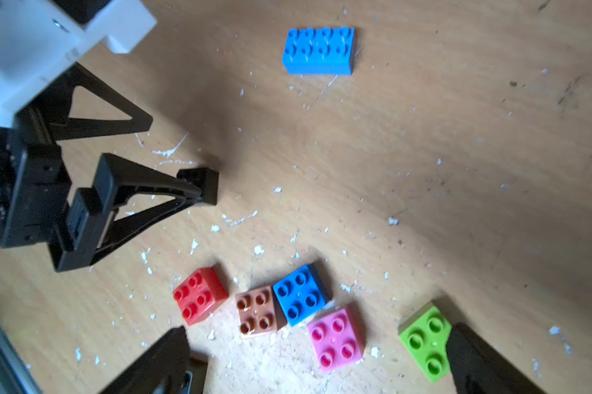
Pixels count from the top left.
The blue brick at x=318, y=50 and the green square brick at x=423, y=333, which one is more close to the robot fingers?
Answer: The green square brick.
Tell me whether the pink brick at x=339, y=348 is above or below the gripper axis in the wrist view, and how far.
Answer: 0.091 m down.
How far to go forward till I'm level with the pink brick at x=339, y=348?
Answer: Roughly 0.059 m.
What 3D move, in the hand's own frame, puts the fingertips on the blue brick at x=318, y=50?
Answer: 0.005 m right, 0.080 m up, 0.202 m forward.
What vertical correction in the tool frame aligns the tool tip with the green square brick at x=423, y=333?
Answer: 0.072 m down.
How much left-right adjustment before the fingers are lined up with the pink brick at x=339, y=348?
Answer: 0.019 m right.
